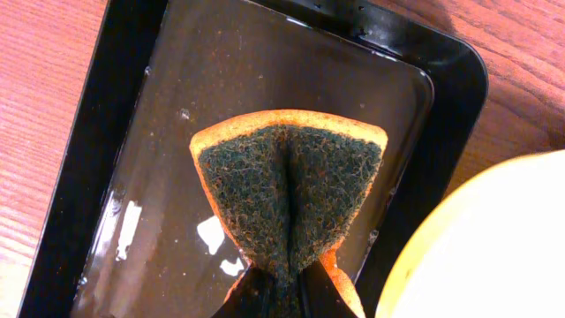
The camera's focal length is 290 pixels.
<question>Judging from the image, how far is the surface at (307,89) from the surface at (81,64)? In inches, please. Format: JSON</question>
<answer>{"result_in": 5.5}</answer>
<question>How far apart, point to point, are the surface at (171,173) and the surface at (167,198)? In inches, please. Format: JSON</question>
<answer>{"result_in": 0.7}</answer>
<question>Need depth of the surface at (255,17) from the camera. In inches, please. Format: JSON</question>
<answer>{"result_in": 6.7}</answer>
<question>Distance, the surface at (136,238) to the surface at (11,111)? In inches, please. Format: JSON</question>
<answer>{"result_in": 4.4}</answer>
